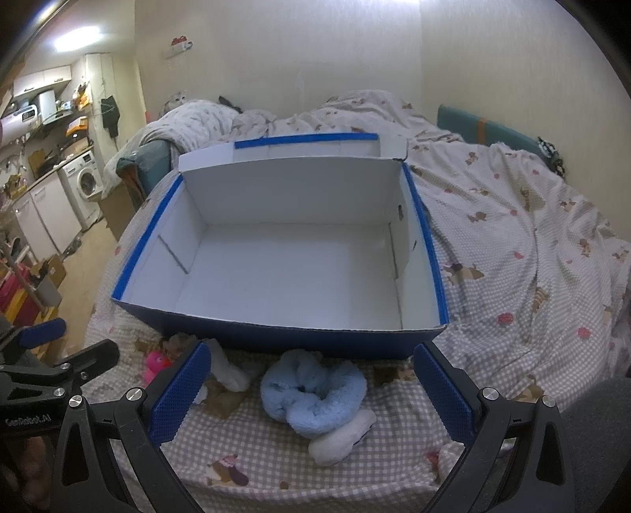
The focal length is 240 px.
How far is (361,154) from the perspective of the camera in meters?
0.48

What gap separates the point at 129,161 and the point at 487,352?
797 millimetres

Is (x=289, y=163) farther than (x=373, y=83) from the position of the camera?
No

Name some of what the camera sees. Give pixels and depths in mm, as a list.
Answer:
- rumpled duvet [512,221]: 422 mm
- duck [155,365]: 211 mm
- white sock [342,434]: 154 mm

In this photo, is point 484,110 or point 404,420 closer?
point 404,420

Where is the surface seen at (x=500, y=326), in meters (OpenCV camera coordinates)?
(0.234, 0.067, 0.232)

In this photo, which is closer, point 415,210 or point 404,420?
point 404,420

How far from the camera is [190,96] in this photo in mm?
1196

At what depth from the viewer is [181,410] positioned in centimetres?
7.2

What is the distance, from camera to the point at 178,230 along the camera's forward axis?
327mm

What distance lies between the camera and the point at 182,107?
2.814ft

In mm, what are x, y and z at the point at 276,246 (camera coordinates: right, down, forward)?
(-57, -42, 373)

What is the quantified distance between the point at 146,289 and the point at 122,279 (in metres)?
0.04

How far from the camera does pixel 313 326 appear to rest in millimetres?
294

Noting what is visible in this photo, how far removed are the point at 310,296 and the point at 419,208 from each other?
0.18 m

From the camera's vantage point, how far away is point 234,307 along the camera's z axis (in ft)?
1.04

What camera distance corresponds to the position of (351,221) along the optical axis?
15.13 inches

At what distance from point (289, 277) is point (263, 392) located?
6.80 inches
